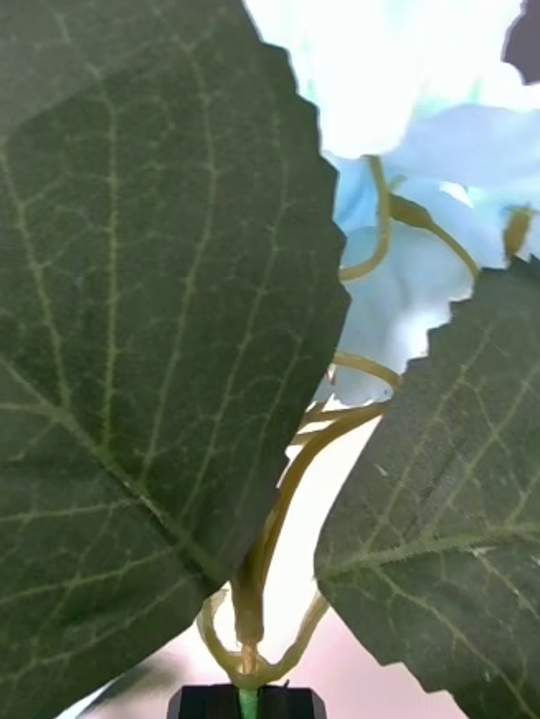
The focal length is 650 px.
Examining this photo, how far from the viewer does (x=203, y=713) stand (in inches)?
3.83

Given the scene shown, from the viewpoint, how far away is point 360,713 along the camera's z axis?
16.26 inches

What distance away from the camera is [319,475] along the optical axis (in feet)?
1.492

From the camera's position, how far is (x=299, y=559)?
43.5 centimetres
